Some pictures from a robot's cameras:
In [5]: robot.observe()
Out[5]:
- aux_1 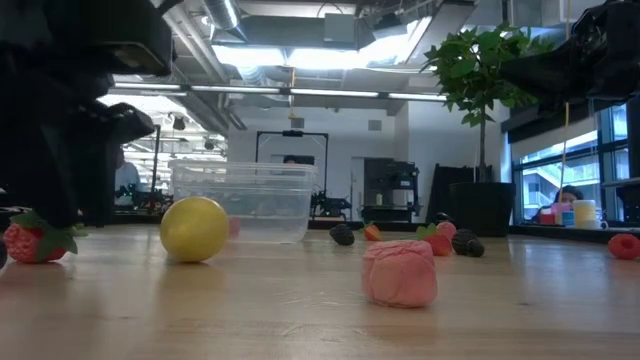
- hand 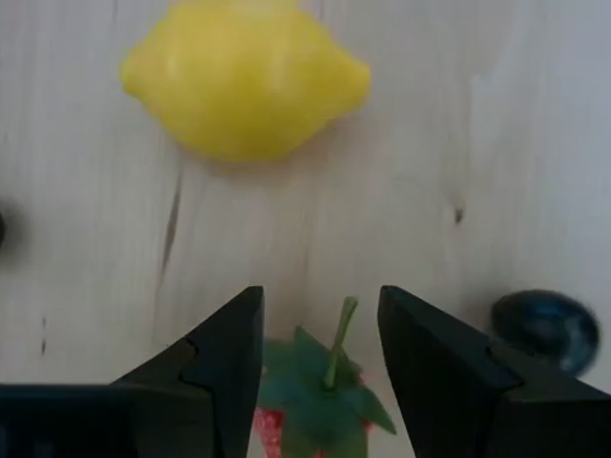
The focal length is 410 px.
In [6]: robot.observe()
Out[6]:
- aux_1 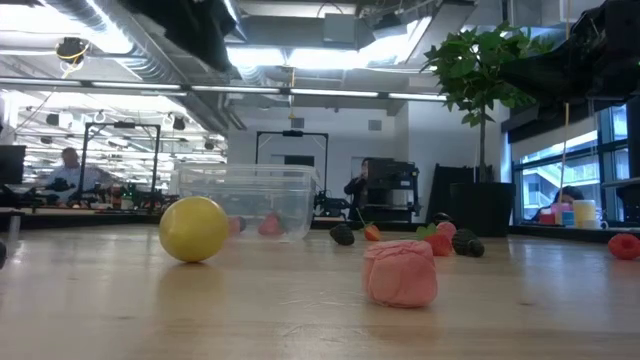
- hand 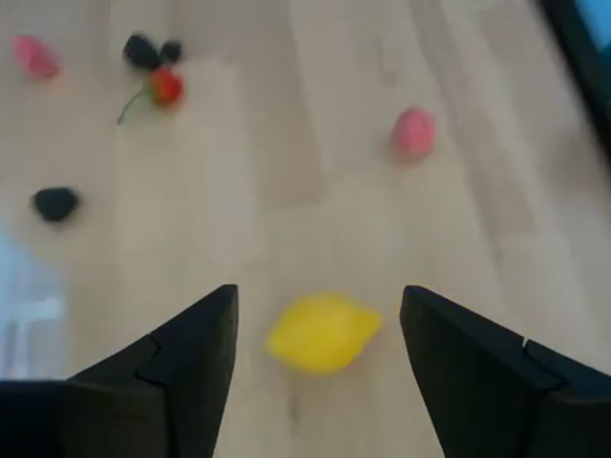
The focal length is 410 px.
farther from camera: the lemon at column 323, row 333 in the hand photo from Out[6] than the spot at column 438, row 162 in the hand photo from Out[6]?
no
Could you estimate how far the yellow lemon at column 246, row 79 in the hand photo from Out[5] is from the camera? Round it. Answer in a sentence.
The depth is 0.09 meters.
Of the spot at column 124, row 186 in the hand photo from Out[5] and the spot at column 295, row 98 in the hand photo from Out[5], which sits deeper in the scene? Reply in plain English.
Farther: the spot at column 124, row 186 in the hand photo from Out[5]
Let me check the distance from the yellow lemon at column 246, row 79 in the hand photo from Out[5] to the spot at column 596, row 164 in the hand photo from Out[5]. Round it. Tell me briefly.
Just about 0.10 meters.
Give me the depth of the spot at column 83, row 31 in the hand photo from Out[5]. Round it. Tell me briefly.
Looks like 0.13 meters.
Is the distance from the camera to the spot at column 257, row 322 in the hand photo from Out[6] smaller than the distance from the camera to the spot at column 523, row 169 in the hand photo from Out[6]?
yes
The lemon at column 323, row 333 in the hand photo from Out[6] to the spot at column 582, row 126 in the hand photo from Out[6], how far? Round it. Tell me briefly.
Approximately 0.24 meters.
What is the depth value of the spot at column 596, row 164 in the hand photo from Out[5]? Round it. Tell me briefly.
Close to 0.13 meters.
